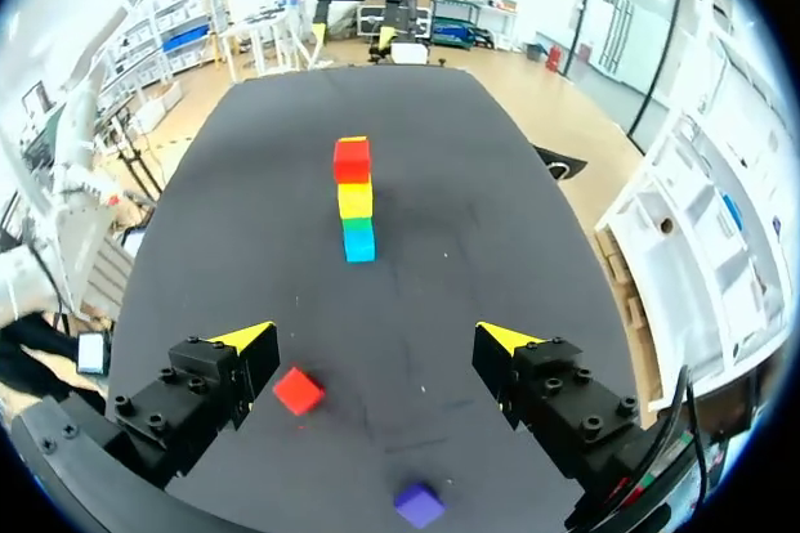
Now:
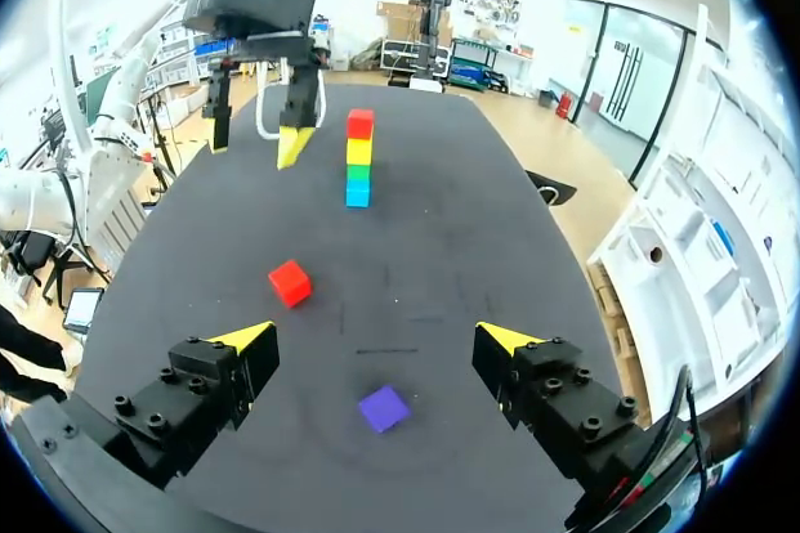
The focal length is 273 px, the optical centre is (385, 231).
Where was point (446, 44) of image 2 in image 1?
[425, 4]
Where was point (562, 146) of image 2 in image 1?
[557, 103]
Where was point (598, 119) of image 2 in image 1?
[589, 70]
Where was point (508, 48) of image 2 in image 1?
[490, 3]
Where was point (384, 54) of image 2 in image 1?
[361, 21]
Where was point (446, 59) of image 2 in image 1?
[427, 20]
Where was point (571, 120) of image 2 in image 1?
[562, 73]
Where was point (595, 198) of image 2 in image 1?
[598, 158]
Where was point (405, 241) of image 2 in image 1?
[426, 306]
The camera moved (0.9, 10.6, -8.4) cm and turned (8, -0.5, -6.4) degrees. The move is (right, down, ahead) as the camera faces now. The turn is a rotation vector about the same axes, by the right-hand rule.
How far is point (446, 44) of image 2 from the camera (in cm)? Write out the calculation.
In image 1: (425, 4)
Lens distortion: too large to triangulate
Depth ≈ 318.3 cm
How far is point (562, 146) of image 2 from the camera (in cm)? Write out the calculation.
In image 1: (557, 103)
Lens distortion: too large to triangulate
Depth ≈ 269.3 cm
